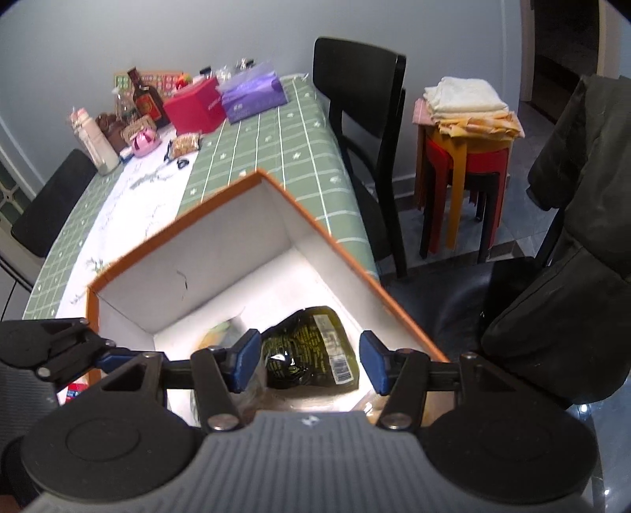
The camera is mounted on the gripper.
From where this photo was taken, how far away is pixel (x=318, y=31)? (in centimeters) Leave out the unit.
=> 71.0
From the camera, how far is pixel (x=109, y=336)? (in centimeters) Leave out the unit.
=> 22.8
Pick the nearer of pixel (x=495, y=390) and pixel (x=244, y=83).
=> pixel (x=495, y=390)
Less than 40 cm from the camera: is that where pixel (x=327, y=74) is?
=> nope
